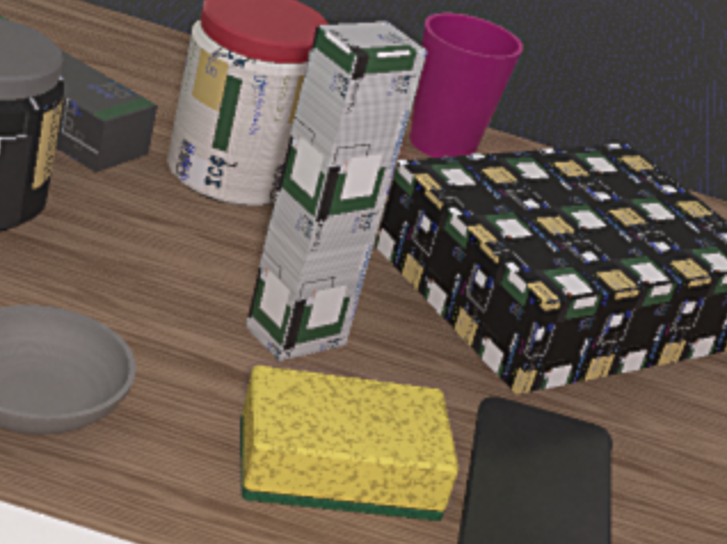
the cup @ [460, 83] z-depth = 41.3 inches.
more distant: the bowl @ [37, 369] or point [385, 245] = Point [385, 245].
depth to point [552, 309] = 32.5 inches.
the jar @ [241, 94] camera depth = 36.0 inches.
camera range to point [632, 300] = 33.9 inches.
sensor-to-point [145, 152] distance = 38.9 inches.
